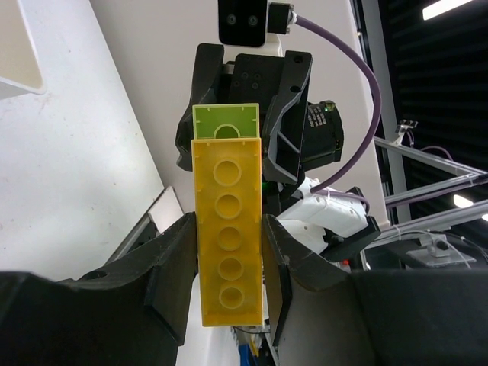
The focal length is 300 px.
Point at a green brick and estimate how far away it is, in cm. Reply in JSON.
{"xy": [216, 121], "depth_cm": 14.1}
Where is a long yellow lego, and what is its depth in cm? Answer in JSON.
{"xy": [226, 163], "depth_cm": 13.6}
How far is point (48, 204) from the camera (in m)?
0.340
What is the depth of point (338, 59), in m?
0.681
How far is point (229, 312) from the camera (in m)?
0.142
